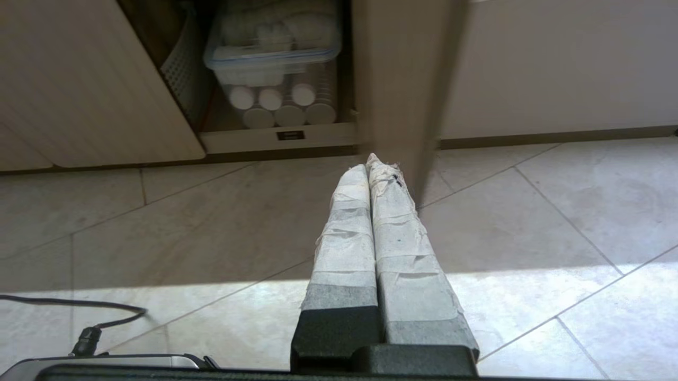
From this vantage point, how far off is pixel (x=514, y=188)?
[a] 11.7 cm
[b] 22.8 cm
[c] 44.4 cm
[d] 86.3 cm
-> d
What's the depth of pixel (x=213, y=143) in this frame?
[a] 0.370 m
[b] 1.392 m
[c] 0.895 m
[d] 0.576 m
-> c
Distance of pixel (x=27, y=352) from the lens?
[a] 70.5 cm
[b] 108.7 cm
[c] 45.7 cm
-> a
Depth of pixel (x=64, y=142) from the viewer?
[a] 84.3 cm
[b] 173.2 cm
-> a
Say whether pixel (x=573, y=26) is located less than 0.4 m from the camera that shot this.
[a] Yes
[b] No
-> b
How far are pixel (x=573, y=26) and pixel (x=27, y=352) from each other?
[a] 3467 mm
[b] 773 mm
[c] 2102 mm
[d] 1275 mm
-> d
